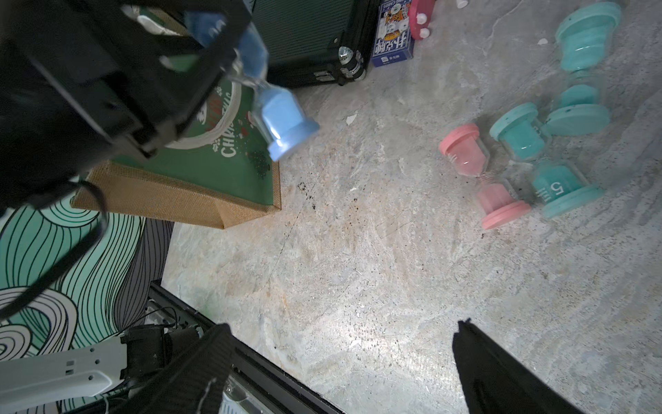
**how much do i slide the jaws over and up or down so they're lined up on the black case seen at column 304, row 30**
58 mm left, then 158 mm up

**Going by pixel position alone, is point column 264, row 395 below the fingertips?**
yes

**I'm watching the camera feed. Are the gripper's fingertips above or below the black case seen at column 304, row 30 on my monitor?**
below

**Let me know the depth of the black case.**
394 mm

